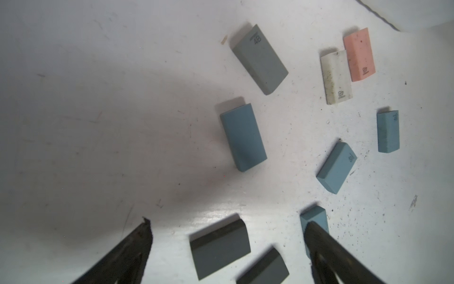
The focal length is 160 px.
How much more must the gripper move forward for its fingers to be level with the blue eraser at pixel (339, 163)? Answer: 68 mm
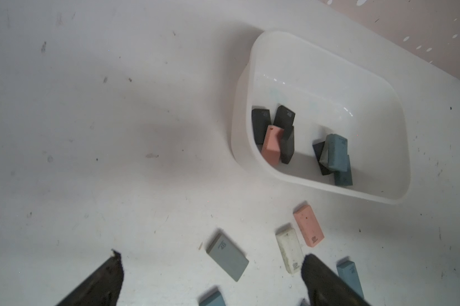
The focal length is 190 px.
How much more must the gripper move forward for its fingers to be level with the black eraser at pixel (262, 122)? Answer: 177 mm
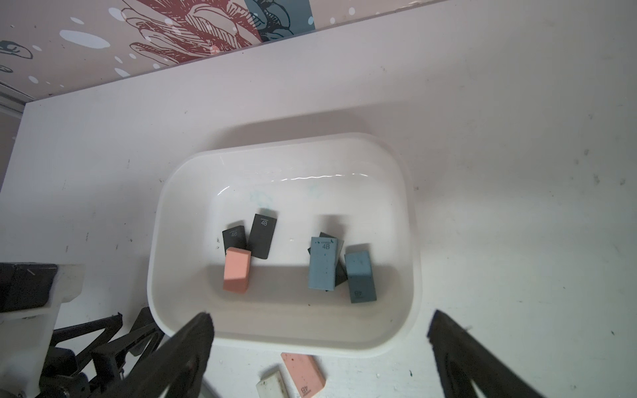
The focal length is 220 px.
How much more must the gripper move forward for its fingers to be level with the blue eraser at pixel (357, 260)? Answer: 112 mm
